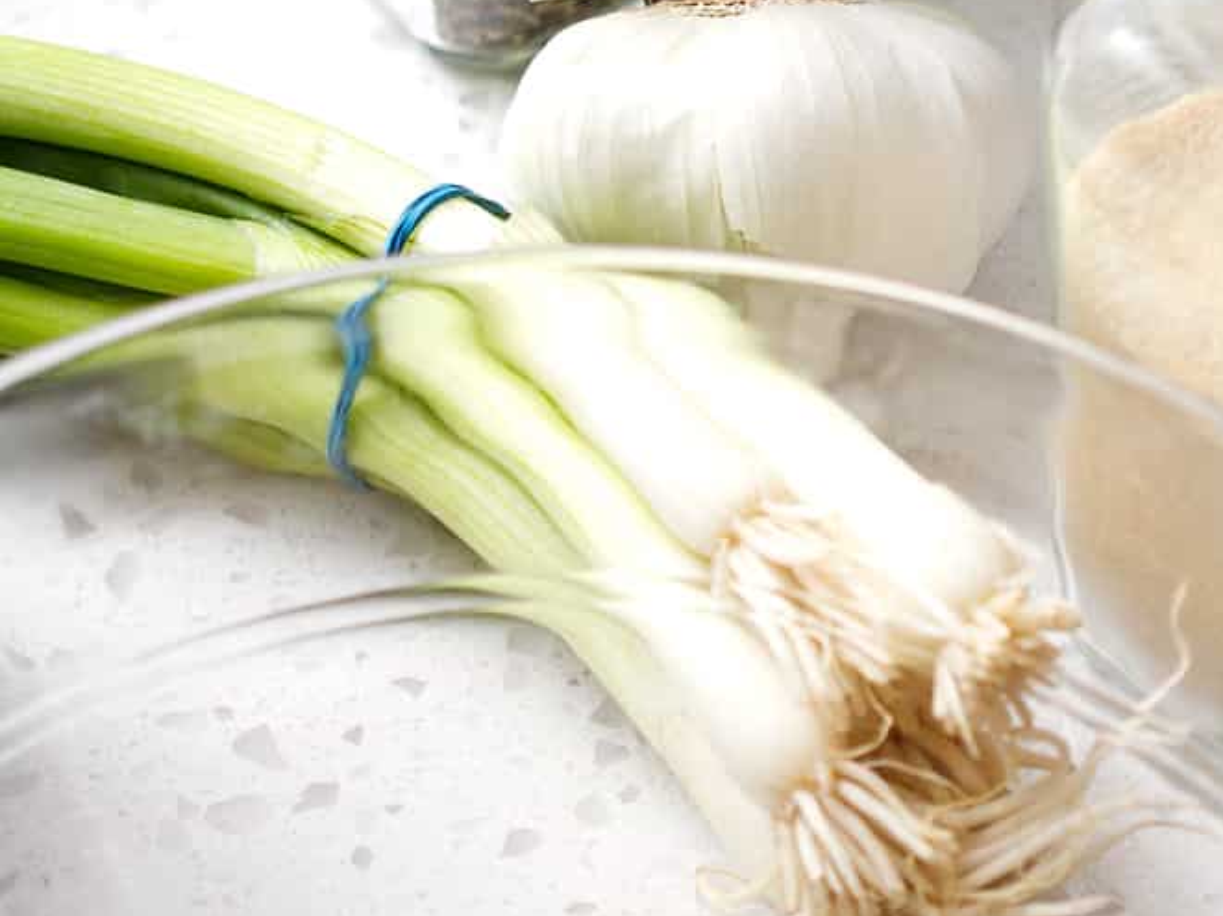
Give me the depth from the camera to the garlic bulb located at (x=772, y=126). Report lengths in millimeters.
633 millimeters
